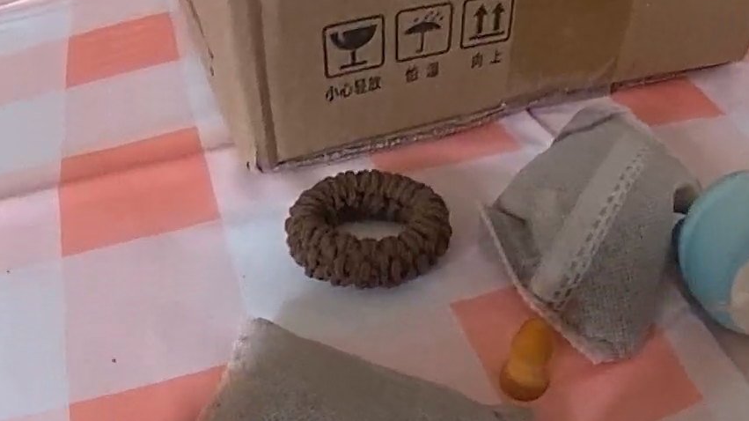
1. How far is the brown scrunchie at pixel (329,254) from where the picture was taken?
The brown scrunchie at pixel (329,254) is at a depth of 0.183 m.
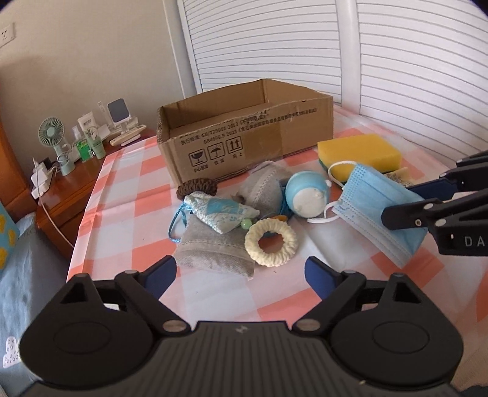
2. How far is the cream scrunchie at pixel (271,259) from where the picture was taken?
The cream scrunchie at pixel (271,259) is at a depth of 0.184 m.
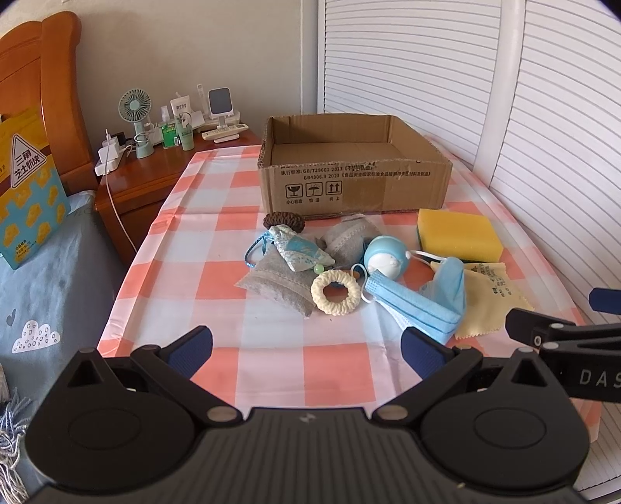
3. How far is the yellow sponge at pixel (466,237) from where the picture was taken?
The yellow sponge at pixel (466,237) is at a depth of 0.299 m.
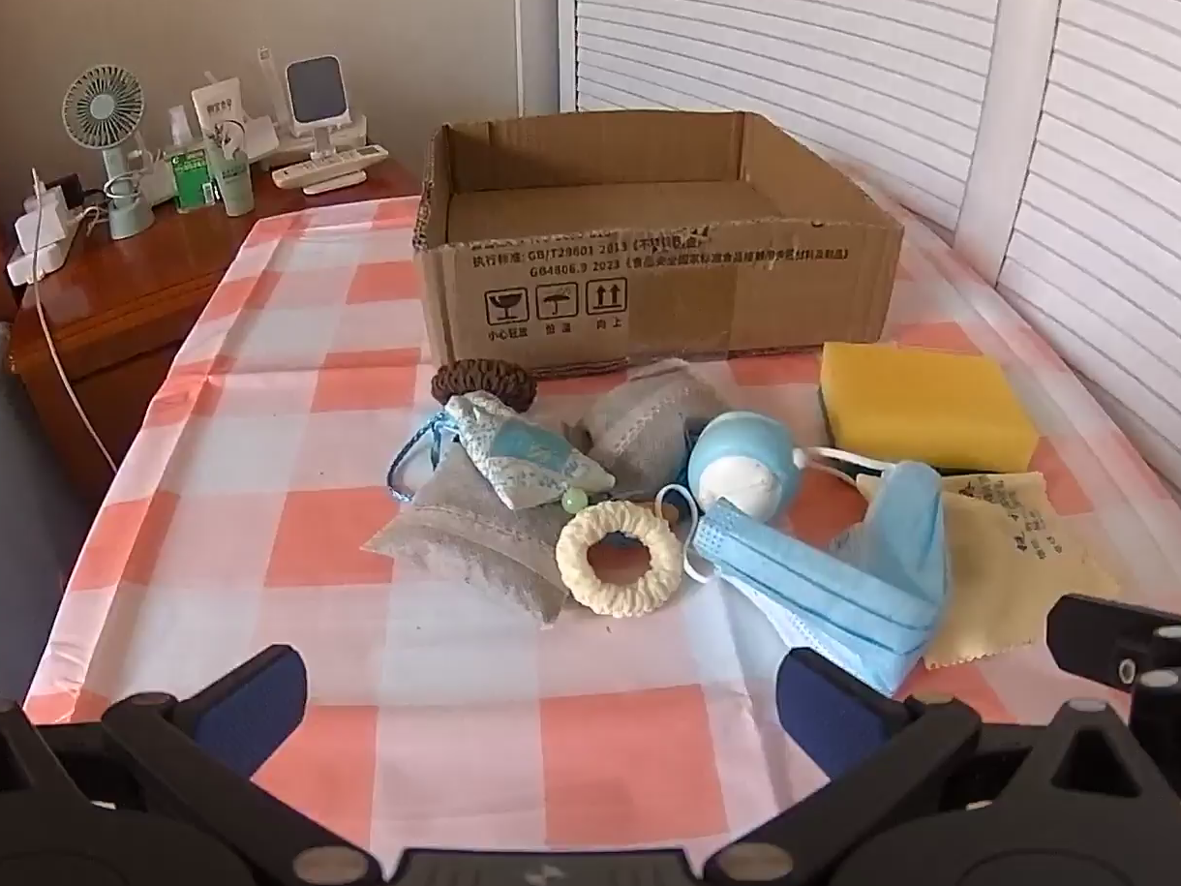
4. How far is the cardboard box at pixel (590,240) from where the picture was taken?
The cardboard box at pixel (590,240) is at a depth of 0.320 m.
